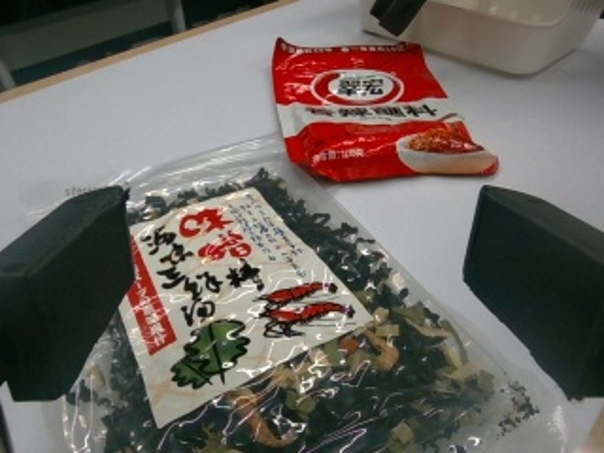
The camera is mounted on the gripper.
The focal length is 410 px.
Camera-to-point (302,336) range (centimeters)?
17.6 cm
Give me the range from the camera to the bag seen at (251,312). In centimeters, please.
18.6 cm
